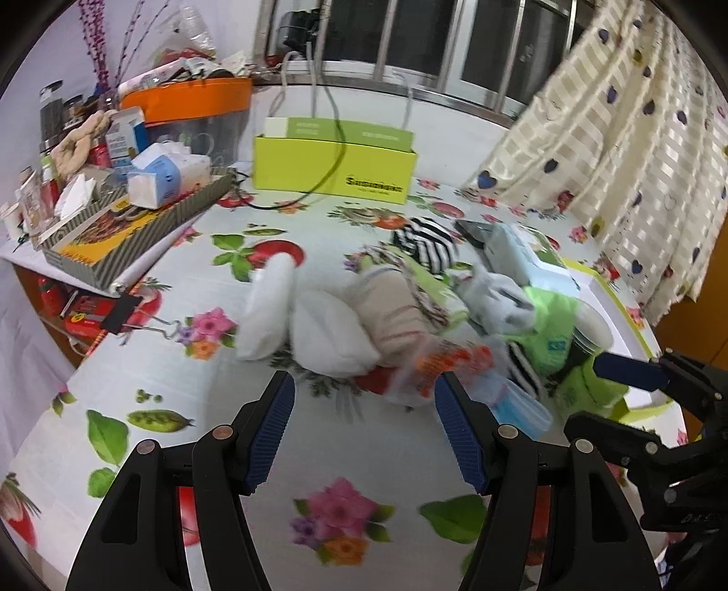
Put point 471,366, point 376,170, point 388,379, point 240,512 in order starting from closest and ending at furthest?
1. point 240,512
2. point 471,366
3. point 388,379
4. point 376,170

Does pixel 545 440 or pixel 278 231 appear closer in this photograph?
pixel 545 440

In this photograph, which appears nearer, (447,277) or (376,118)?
(447,277)

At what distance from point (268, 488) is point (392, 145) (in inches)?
18.21

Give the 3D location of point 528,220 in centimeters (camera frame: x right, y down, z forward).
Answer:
(41.5, -21.3, 58.8)

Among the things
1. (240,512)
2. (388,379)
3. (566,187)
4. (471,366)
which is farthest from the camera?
(566,187)

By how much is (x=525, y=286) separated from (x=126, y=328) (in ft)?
1.301

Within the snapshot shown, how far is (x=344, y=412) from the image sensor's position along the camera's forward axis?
0.594 ft

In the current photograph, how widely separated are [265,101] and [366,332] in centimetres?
61.6

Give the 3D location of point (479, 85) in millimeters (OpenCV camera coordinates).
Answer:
(291, -545, 488)

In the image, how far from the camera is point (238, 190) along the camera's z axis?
1.361ft

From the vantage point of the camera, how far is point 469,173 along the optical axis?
58.1cm

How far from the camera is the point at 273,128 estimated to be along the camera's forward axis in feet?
1.215

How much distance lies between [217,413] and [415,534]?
0.150 metres

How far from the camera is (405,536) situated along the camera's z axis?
0.398 feet

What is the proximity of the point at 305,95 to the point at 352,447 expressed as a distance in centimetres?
66.4

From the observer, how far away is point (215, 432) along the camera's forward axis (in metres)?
0.074

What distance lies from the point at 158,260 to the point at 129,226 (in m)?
0.142

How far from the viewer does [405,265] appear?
24.9 cm

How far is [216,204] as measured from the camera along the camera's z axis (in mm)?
372

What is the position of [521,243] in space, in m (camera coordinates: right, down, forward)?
(0.190, -0.074, 0.291)

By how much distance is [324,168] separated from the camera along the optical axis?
16.63 inches

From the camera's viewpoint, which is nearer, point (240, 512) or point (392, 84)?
point (240, 512)
